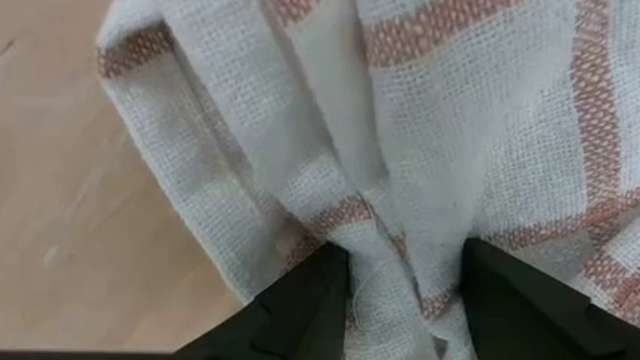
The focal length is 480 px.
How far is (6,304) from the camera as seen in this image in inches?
3.67

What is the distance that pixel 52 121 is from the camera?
8.8 cm

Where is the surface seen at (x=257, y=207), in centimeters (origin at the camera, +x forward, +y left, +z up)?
(10.3, 1.3, -0.6)

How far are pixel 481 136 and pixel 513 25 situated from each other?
22 millimetres

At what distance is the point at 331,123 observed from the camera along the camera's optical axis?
0.314 feet

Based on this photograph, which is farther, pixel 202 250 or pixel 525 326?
pixel 202 250

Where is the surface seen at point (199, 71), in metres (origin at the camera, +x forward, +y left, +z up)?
(0.091, 0.022, 0.020)

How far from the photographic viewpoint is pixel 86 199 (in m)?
0.092

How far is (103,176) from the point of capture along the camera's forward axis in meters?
0.092

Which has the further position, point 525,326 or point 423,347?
point 423,347

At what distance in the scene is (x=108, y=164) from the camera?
92mm

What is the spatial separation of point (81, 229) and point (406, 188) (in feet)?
0.209

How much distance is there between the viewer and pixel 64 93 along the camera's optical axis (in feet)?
0.286

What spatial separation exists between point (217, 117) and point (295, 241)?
0.104ft

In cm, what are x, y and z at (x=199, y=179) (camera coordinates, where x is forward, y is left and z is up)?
(9.8, 2.4, 0.0)

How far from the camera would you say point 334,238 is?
101mm

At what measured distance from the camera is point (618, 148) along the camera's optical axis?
0.098 meters

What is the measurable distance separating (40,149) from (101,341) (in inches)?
1.60

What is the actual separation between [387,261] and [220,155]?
4.2cm

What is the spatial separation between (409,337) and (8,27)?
0.097m
